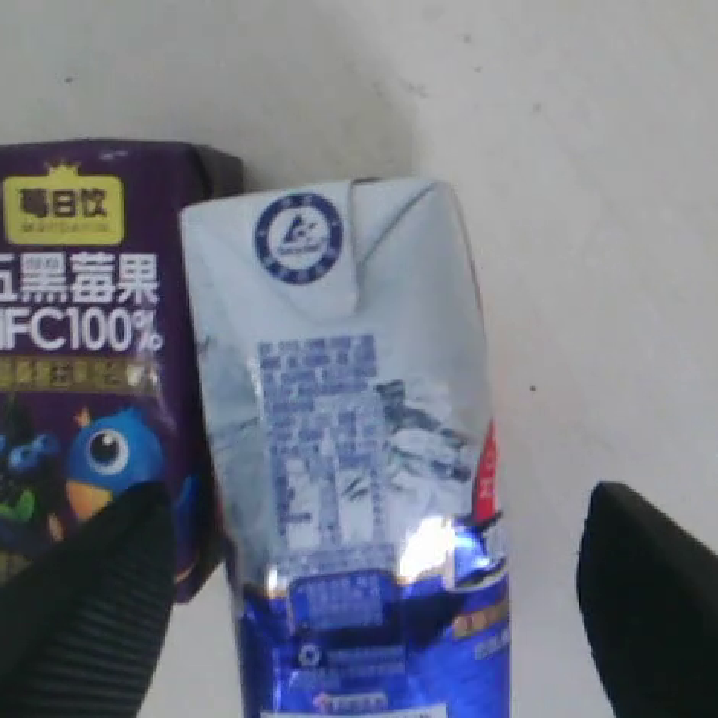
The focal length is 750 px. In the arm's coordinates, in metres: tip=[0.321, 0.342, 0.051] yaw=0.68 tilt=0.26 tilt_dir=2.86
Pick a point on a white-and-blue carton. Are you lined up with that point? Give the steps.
White-and-blue carton: pixel (347, 460)
Where the gripper would land: (380, 526)
Gap right in the image ≈ -0.005 m
Gap up in the image ≈ 0.011 m
Image right, in the arm's axes = (cos(yaw), sin(yaw)) = (cos(0.68), sin(0.68)) = (0.778, 0.629)
Image up, in the arm's axes = (-sin(yaw), cos(yaw)) = (-0.629, 0.778)
Move = gap right × image right + gap up × image up = -0.005 × (0.778, 0.629) + 0.011 × (-0.629, 0.778) = (-0.011, 0.005) m
Goal = tip + move = (0.321, 0.342) + (-0.011, 0.005) = (0.310, 0.347) m
Length of the move = √((-0.011)² + 0.005²) = 0.012 m
Lined up (within 0.02 m)? 0.012 < 0.02, so yes
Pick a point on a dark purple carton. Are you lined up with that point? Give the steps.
Dark purple carton: pixel (57, 352)
Where the gripper would land: (380, 526)
Gap right in the image ≈ -0.064 m
Gap up in the image ≈ 0.023 m
Image right, in the arm's axes = (cos(yaw), sin(yaw)) = (cos(0.68), sin(0.68)) = (0.778, 0.629)
Image up, in the arm's axes = (-sin(yaw), cos(yaw)) = (-0.629, 0.778)
Move = gap right × image right + gap up × image up = -0.064 × (0.778, 0.629) + 0.023 × (-0.629, 0.778) = (-0.064, -0.022) m
Goal = tip + move = (0.321, 0.342) + (-0.064, -0.022) = (0.257, 0.320) m
Length of the move = √((-0.064)² + (-0.022)²) = 0.068 m
Lined up (within 0.02 m)? 0.068 ≥ 0.02, so no
